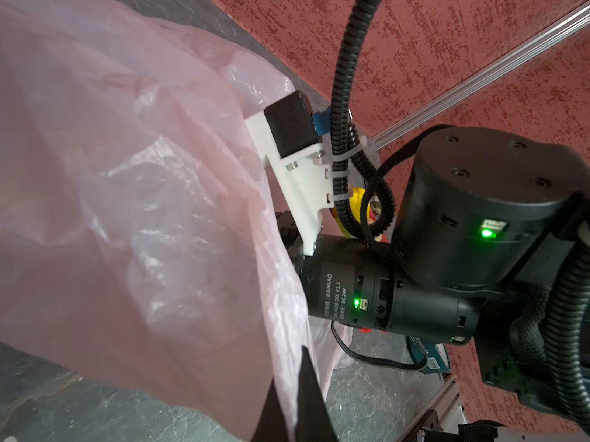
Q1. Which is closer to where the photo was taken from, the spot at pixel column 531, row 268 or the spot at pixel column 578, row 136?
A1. the spot at pixel column 531, row 268

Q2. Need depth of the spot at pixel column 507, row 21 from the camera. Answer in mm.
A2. approximately 597 millimeters

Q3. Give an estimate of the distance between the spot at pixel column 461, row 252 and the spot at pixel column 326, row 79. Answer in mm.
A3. approximately 661 millimeters

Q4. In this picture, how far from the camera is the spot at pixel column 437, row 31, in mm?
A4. approximately 592 millimeters

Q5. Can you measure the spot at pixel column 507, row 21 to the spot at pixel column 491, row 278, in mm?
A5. approximately 791 millimeters

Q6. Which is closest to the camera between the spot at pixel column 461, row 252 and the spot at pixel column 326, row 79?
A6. the spot at pixel column 461, row 252

